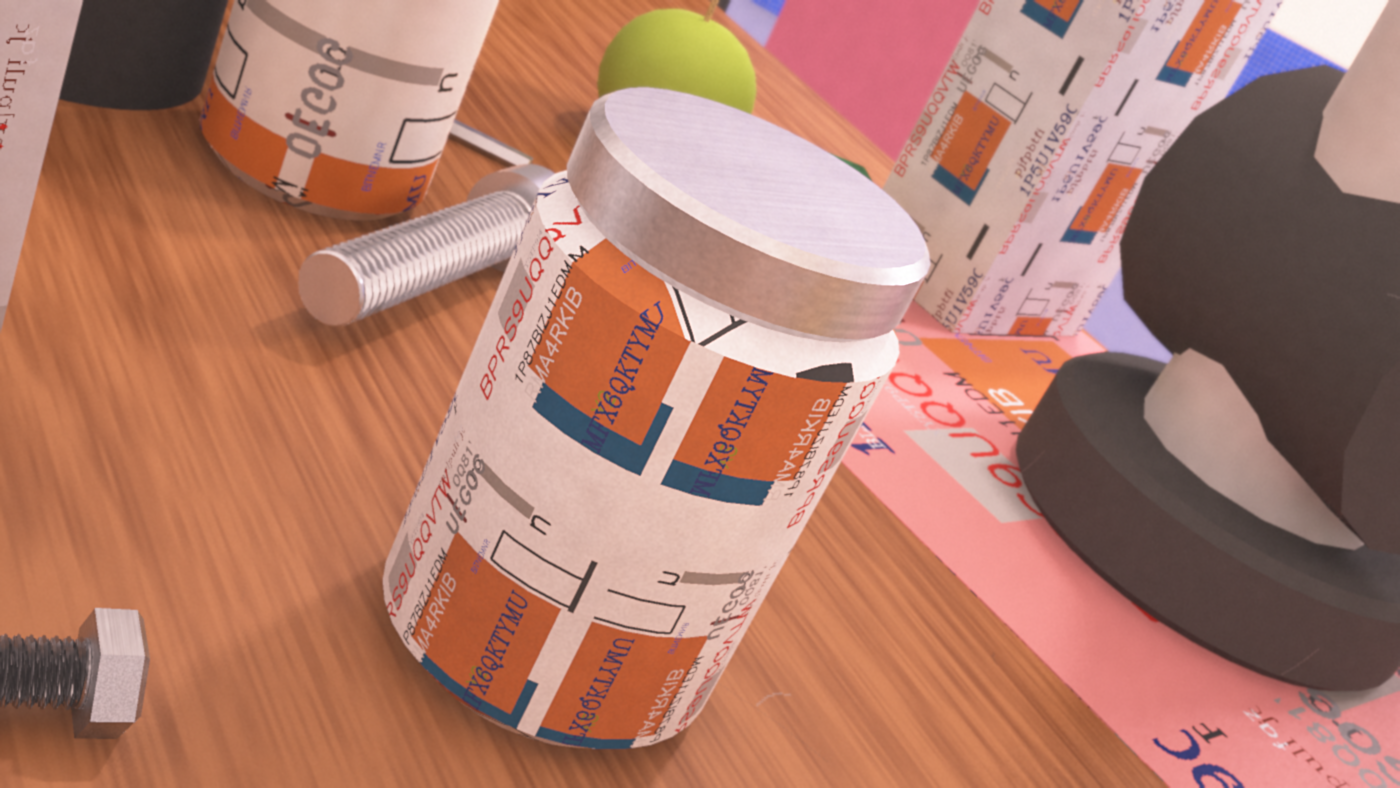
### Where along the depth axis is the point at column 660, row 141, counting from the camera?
26.1 cm

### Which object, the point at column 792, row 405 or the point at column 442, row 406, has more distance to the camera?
The point at column 442, row 406

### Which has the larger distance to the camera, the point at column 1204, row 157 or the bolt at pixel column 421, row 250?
The point at column 1204, row 157

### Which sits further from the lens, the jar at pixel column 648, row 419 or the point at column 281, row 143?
The point at column 281, row 143

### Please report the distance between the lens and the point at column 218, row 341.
36.5 cm

